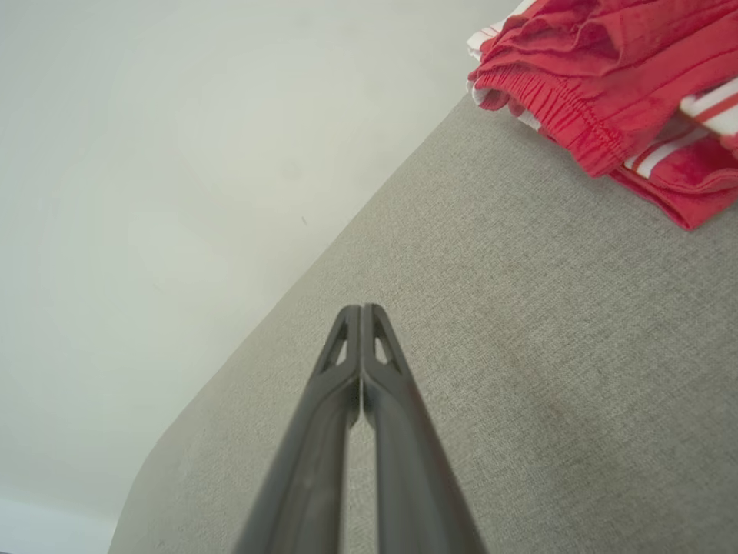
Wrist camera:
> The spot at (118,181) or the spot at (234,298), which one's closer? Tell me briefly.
It's the spot at (118,181).
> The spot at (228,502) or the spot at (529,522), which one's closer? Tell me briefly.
It's the spot at (529,522).
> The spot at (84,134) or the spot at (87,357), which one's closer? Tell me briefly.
It's the spot at (84,134).
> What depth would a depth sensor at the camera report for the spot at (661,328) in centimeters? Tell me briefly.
14.8 cm.
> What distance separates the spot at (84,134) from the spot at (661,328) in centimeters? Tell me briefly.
69.2 cm
